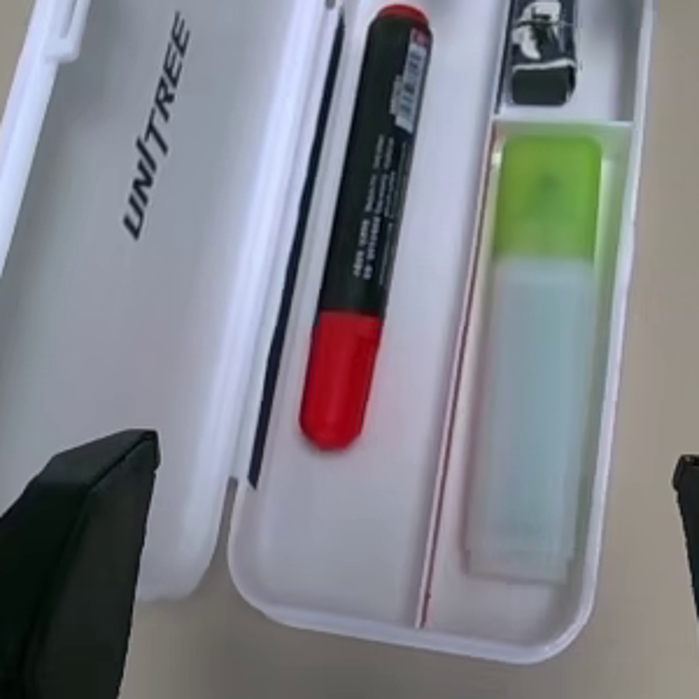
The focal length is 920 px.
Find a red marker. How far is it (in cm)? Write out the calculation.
Pixel: (394, 64)
Opposite edges: (335, 222), (397, 233)
Apparent size = √((397 − 335)² + (233 − 222)²) = 63 px
True size ≈ 1.6 cm
Depth = focal length × true size ÷ apparent size = 920 × 1.6 ÷ 63 = 23.4 cm
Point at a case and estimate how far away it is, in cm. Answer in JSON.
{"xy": [147, 245], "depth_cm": 20.5}
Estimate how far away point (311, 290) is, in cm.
24.5
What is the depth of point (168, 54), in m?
0.21
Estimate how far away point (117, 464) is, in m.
0.11
